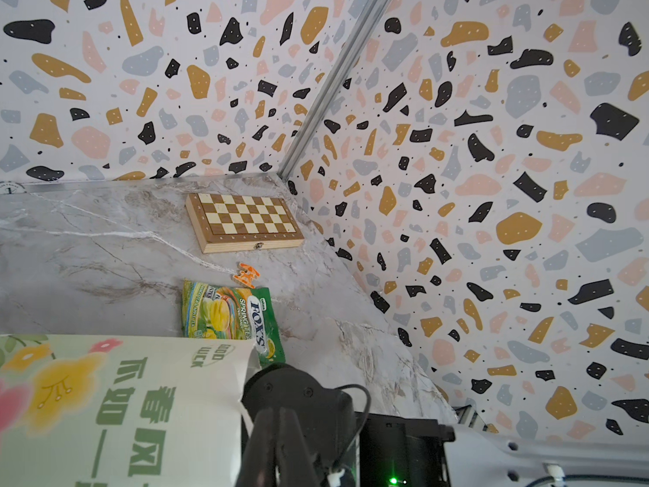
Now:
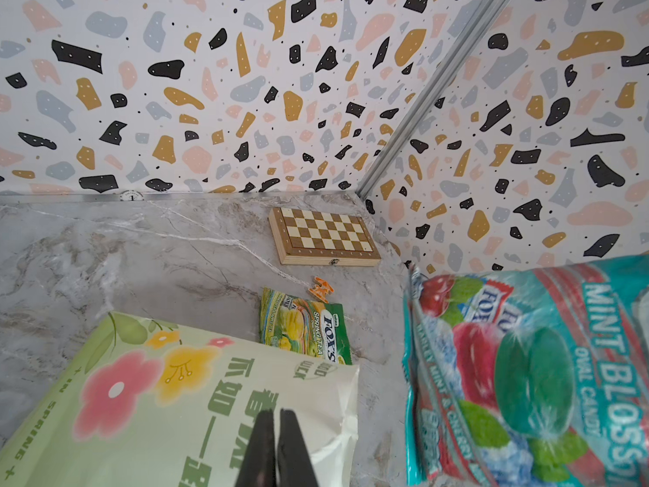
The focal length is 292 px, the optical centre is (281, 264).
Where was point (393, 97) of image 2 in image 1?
[304, 76]
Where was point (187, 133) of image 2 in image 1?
[74, 111]
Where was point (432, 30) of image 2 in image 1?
[333, 9]
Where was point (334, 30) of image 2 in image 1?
[234, 0]
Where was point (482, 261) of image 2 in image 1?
[392, 233]
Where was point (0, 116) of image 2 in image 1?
out of view
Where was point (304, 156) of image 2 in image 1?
[220, 137]
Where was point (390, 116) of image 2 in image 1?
[302, 96]
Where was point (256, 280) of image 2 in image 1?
[176, 273]
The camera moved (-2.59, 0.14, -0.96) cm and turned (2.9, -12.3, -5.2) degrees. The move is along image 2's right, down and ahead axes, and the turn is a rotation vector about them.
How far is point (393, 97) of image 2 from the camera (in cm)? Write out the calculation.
In image 1: (304, 76)
Lens distortion: small, but non-square pixels can throw off triangulation
Depth by eye ≈ 65.1 cm
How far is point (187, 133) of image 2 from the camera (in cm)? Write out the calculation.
In image 1: (74, 111)
Lens distortion: small, but non-square pixels can throw off triangulation
Depth by eye ≈ 51.8 cm
